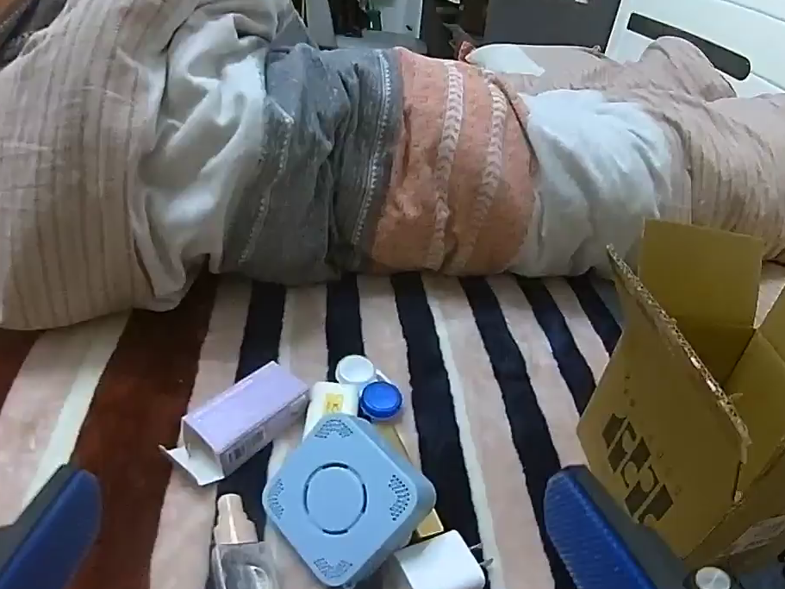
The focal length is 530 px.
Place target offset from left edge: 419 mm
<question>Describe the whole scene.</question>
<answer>A bed is covered with a striped blanket, with a bunched-up duvet lying across it. Several small items, including a light blue square device, a lilac box and a clear bottle, are grouped near the front. An open brown cardboard box stands on the right.</answer>
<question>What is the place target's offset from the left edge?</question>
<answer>The place target's offset from the left edge is 419 mm.</answer>
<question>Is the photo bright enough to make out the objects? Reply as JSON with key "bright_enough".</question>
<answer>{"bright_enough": true}</answer>
<question>Say how far the white charger @ (439,578) is from the purple box @ (244,416). Give it in m. Tell me briefly.</question>
<answer>My estimate is 0.164 metres.</answer>
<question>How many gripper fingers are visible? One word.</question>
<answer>Two</answer>
<question>To pick up the purple box @ (244,416), how wide is it across? Give it in m. Tell me briefly.</question>
<answer>Approximately 0.048 metres.</answer>
